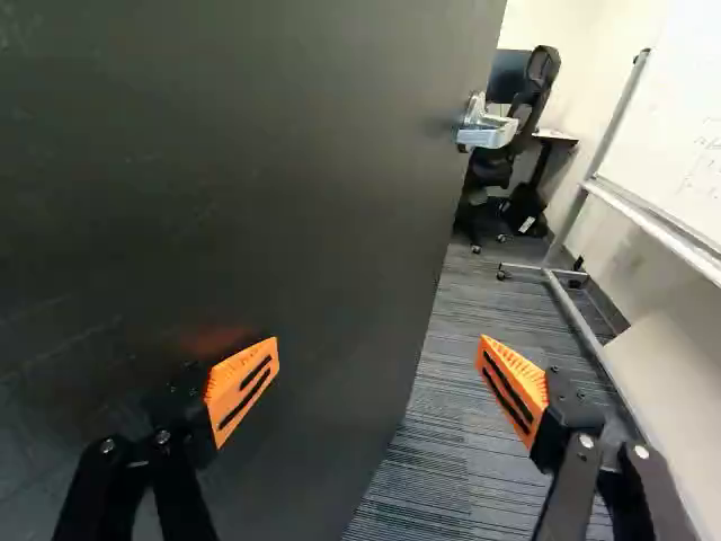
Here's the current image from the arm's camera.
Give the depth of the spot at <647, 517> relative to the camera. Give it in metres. Roughly 0.077 m.
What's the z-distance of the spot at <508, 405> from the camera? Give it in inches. Around 5.6 in.
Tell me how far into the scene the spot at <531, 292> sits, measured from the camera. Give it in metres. Maybe 1.734 m.
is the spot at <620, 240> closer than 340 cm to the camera yes
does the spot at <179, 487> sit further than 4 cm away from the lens yes
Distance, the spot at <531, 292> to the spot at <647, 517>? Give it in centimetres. approx 191.3 cm
